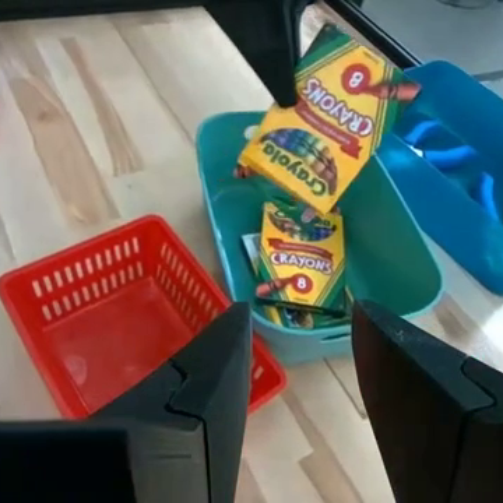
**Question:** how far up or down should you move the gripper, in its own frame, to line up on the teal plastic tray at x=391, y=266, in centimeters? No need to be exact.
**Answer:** Down: 9 centimeters.

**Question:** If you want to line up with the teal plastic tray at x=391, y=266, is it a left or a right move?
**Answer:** Right.

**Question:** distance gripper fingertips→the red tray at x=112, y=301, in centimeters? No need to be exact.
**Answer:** ~26 centimeters.

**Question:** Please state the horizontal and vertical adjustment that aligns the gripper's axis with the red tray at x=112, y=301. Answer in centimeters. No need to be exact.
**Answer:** Left: 13 centimeters, down: 10 centimeters.

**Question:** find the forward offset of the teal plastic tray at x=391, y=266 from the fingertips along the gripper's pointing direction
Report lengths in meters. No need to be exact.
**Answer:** ~0.24 meters.

